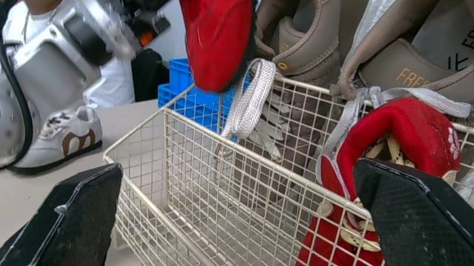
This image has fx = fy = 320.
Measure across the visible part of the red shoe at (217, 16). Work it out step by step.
Physical size ~ 5.7 cm
Opposite edges: (183, 16), (254, 16)
Apparent size = 254 - 183 = 71 px
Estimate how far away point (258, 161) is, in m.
0.216
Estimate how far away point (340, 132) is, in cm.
22.0
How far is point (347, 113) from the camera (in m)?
0.217
